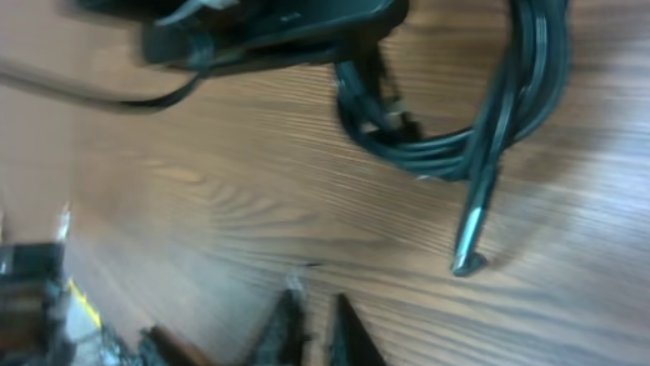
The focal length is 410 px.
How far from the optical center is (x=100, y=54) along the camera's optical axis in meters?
0.727

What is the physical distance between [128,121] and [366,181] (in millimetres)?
465

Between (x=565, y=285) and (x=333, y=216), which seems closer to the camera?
(x=565, y=285)

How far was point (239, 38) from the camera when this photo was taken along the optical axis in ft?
0.394

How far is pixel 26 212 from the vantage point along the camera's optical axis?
0.724m

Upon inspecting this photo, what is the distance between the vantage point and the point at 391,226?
0.291m

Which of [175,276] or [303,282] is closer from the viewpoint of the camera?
[303,282]

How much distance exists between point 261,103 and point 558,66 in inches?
11.80

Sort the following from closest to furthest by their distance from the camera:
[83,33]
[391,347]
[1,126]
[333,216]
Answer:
[391,347] → [333,216] → [1,126] → [83,33]

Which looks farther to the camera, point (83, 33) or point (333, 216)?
point (83, 33)

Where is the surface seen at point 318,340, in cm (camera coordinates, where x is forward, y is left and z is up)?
(33.3, 0.6, -12.7)

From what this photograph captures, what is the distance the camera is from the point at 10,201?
0.704 meters

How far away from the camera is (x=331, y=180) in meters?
0.330

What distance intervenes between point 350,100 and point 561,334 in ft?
0.550

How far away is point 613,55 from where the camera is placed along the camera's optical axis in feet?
0.675

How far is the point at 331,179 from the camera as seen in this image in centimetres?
33.0

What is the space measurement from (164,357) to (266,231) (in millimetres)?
201

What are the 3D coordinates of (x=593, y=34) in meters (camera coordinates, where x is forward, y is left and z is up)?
(0.212, -0.143, 0.079)

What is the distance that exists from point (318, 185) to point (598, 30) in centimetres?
21.6

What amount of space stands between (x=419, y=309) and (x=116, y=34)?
0.671m

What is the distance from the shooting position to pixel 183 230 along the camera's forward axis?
0.485 metres

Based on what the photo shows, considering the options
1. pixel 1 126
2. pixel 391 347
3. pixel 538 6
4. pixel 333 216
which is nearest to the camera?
pixel 538 6

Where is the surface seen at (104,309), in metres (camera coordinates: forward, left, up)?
(0.628, 0.340, -0.194)
